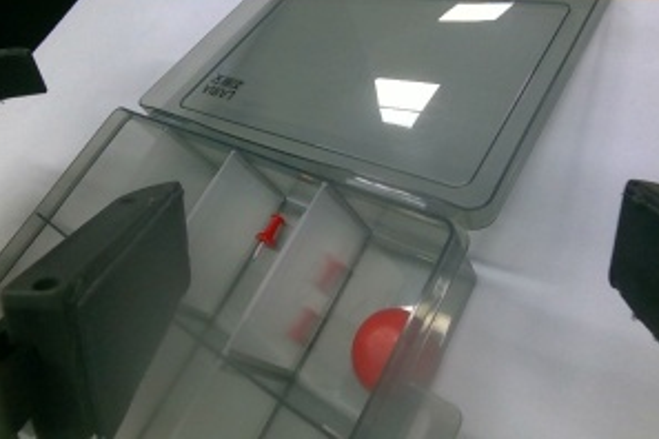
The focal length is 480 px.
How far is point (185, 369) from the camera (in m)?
0.196
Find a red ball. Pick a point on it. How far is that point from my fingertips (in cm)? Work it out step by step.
Where the fingertips would meet: at (392, 209), depth ≈ 11.2 cm
Red ball: at (382, 327), depth ≈ 16.3 cm
Ahead = object depth - fingertip depth = 16.3 - 11.2 = 5.1 cm
Right of the fingertips ≈ 0.1 cm
Down from the fingertips ≈ 4.4 cm
Total distance = √(ahead² + right² + down²) = √(5.1² + 0.1² + 4.4²) = 6.7 cm
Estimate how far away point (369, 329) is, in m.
0.164
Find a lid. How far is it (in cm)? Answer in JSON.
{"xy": [380, 72], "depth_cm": 23.7}
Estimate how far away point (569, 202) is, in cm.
16.7
